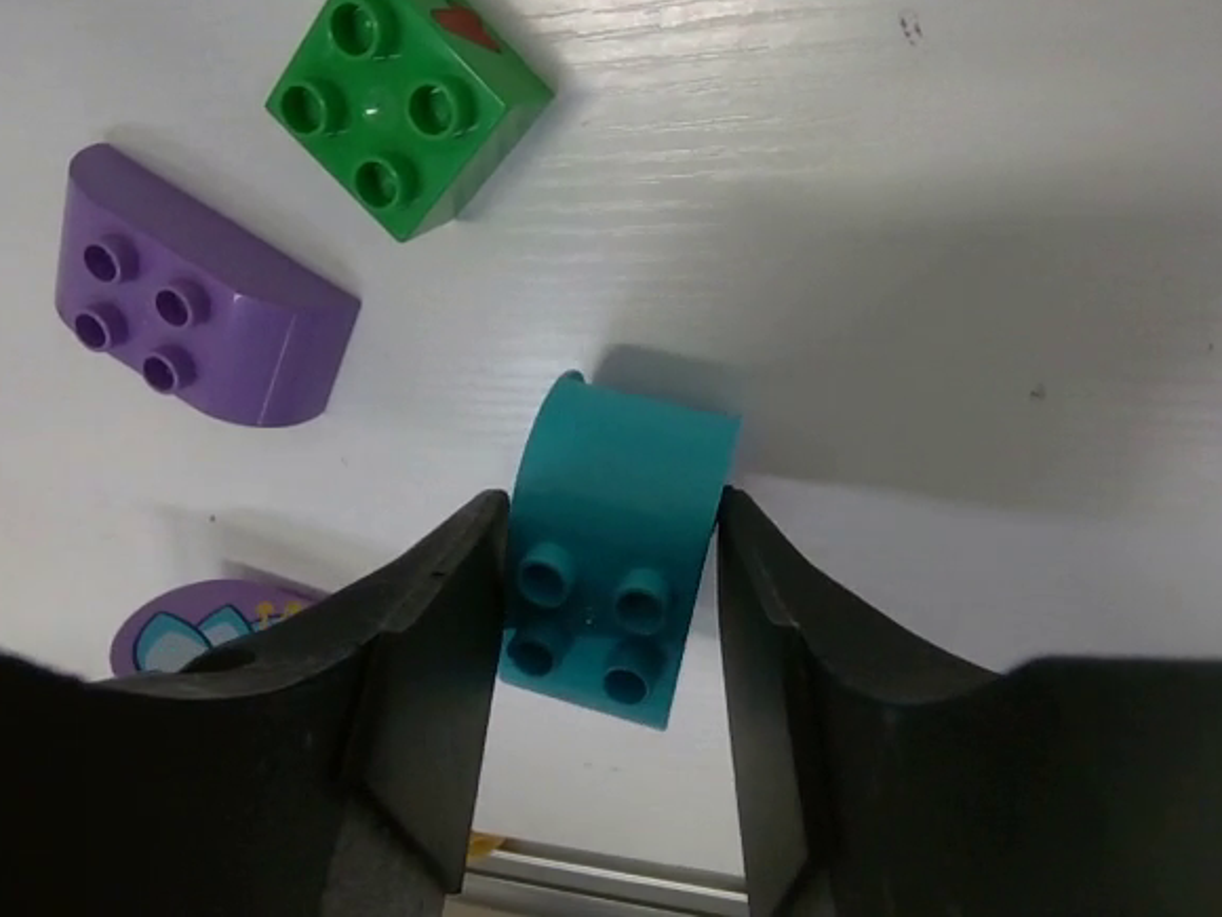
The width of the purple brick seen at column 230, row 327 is 1.4 in.
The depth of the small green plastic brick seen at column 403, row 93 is 4.9 in.
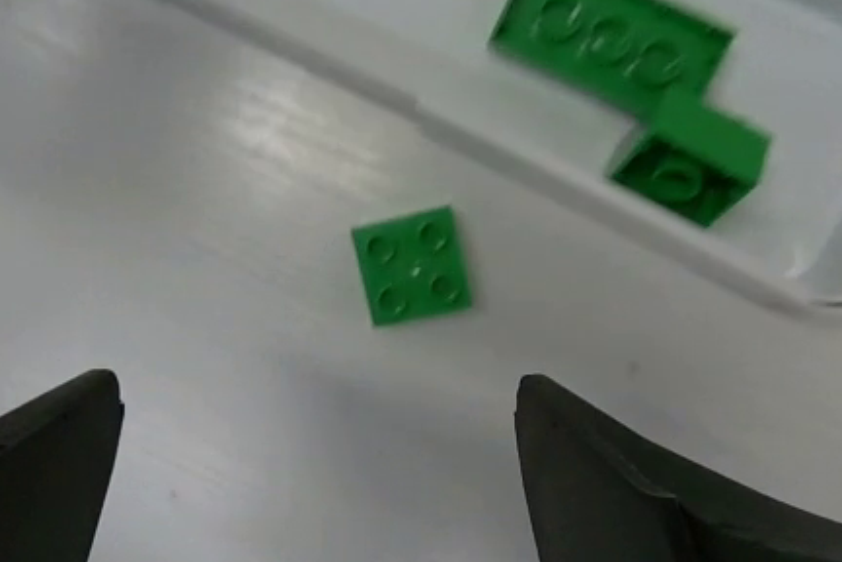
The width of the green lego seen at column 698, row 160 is 1.3 in.
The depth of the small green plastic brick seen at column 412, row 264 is 9.1 in.
